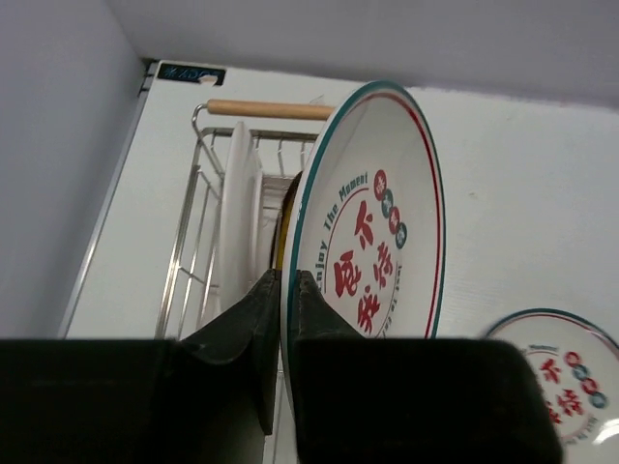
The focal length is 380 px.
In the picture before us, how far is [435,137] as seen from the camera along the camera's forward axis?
55.9 centimetres

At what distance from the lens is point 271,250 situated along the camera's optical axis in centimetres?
50.0

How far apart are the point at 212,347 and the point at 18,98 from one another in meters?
0.48

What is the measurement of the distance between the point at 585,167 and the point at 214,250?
1.759 feet

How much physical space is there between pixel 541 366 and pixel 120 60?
2.366ft

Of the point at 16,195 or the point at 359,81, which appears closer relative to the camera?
the point at 16,195

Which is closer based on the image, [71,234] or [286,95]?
[71,234]

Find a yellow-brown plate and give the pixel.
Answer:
[281, 217]

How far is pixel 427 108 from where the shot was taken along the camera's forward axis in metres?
0.57

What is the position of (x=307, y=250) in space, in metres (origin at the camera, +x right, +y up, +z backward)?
(0.002, -0.006, -0.163)

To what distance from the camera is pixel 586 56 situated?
49.9 centimetres

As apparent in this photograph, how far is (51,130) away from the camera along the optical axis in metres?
0.47

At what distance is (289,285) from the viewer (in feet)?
0.41

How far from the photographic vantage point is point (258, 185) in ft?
1.13

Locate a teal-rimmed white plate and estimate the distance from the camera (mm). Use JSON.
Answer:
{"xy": [372, 222], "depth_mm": 225}

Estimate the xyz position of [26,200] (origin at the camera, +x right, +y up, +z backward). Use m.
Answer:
(-0.326, 0.042, -0.444)

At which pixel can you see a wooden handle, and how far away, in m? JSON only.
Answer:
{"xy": [266, 108], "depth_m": 0.368}

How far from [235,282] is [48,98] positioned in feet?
1.15

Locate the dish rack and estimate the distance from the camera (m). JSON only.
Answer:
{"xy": [198, 227], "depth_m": 0.523}

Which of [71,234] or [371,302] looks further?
[71,234]

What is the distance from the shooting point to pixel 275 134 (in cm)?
40.6
